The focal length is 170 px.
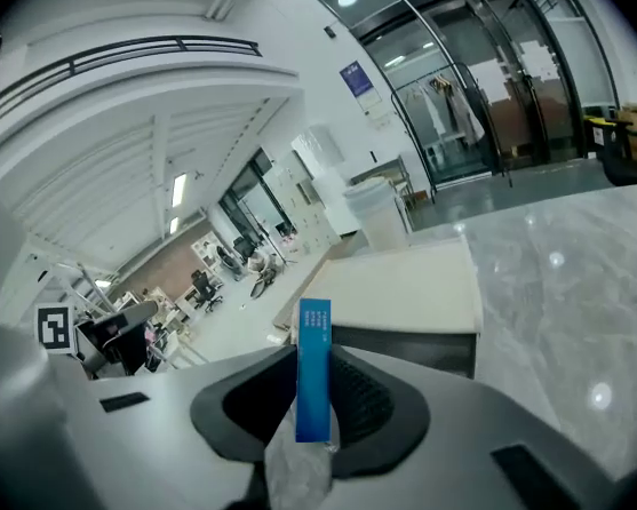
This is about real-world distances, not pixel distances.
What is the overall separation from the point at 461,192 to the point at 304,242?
270.8 cm

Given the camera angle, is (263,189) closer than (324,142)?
No

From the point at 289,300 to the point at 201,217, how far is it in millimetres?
5077

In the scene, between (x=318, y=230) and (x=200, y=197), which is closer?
(x=318, y=230)

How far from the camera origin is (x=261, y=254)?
3530 mm

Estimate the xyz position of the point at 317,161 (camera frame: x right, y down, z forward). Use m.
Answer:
(-0.013, -1.334, 2.327)

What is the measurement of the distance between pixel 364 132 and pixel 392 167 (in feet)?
2.14

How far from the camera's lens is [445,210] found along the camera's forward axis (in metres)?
1.69

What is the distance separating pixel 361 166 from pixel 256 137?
6.790 feet

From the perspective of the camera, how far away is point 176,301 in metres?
4.52

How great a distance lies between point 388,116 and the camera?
1.77 metres

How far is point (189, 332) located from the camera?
3.94 meters

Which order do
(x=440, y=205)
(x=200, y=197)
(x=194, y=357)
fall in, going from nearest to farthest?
(x=440, y=205) → (x=194, y=357) → (x=200, y=197)

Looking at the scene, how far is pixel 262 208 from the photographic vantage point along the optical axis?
14.493 feet

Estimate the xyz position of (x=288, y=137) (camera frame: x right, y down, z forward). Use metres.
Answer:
(-0.489, -1.976, 2.602)

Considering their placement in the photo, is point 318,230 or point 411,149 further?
point 318,230

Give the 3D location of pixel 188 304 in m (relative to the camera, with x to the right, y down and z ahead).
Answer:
(-4.277, 1.597, 4.738)

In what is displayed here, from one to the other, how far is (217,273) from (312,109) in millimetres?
5499

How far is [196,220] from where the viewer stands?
201.91 inches

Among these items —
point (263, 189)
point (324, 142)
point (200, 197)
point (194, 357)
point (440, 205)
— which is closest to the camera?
point (440, 205)

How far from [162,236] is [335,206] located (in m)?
5.19

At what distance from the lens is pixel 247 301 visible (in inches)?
131.76

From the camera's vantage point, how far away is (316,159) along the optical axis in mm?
2315
